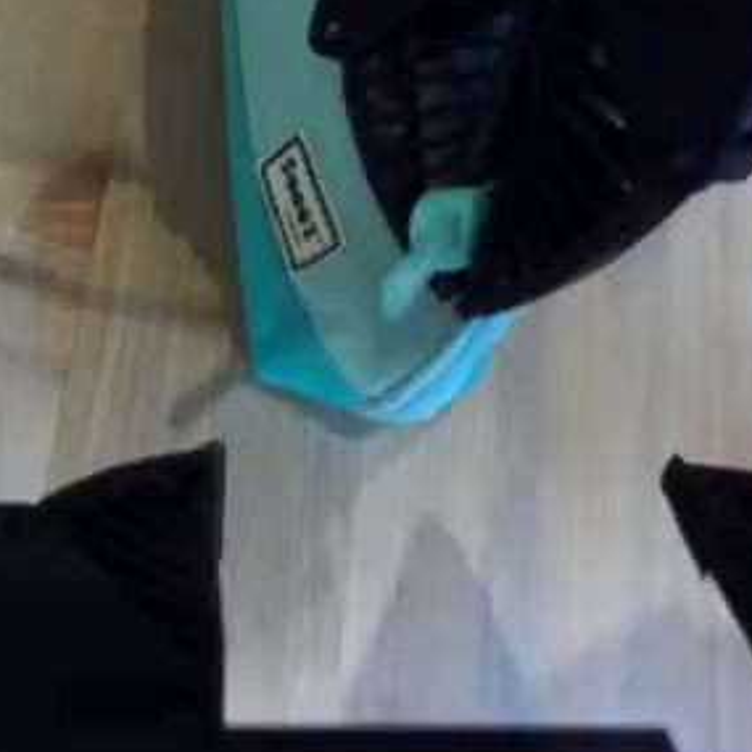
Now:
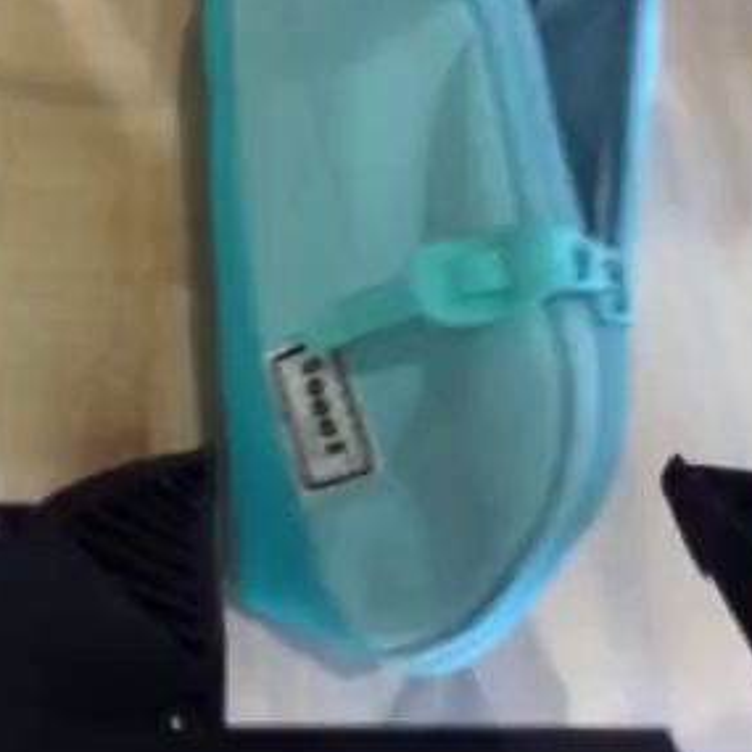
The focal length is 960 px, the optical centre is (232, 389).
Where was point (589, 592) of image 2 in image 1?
[488, 374]
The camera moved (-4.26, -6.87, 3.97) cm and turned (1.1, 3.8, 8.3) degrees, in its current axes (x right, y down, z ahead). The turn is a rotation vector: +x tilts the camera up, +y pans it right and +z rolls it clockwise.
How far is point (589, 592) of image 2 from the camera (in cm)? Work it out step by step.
Same point in image 1: (488, 374)
Lens distortion: small
Corrected for the turn = (488, 374) rotated by (-1.1, -3.8, -8.3) degrees = (418, 361)
Disparity in y = 361 − 592 = -231 px
Pixels from centre = 361 − 389 = -28 px
Depth = (focal length × move down − pixels from centre × move ahead) / disparity = (960 × (-6.87) − (-28) × 3.97) / (-231) = (-6595.2 − (-111.16)) / (-231) = -6484.04 / (-231) = 28.1 cm
